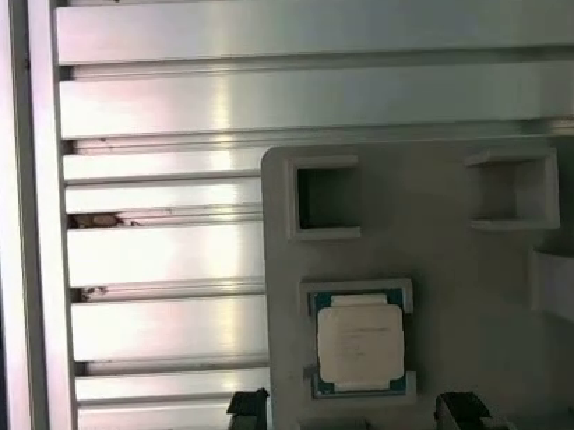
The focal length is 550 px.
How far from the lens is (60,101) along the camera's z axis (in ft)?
0.988

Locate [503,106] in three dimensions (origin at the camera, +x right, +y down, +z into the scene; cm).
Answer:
(11.8, -5.9, 29.2)

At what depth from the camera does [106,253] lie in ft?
0.992

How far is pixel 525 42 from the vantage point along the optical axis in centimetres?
29.0

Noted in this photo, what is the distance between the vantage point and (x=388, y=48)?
293 millimetres

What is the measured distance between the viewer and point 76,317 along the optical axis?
30.4 centimetres

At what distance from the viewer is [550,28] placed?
0.949 feet

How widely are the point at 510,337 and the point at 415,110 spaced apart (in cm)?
13.2

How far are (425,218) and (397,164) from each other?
3.2cm

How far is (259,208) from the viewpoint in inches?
11.80

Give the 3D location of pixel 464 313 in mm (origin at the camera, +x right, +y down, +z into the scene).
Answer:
(94, 52, 290)

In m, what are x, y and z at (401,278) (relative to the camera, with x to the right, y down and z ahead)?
(0.061, 0.033, 0.290)

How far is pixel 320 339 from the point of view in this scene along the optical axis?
279 millimetres

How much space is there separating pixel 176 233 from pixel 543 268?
0.634ft

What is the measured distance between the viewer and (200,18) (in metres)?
0.295

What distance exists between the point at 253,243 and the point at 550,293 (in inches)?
6.08

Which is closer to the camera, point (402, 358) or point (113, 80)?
point (402, 358)

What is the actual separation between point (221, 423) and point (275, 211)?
0.119 metres

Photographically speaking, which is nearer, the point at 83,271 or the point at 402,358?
the point at 402,358
